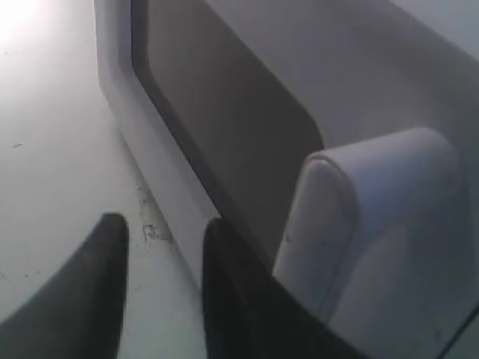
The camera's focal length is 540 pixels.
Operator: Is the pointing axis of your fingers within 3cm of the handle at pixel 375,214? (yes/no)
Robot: No.
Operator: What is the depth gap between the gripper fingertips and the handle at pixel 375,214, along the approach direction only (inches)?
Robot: 0.4
